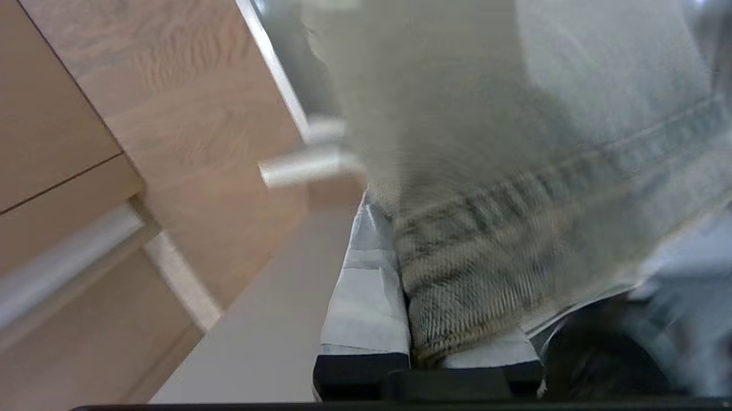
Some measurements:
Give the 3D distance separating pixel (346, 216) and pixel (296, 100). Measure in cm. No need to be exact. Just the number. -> 77
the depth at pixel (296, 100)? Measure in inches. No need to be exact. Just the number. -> 16
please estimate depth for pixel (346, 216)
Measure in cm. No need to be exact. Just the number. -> 116
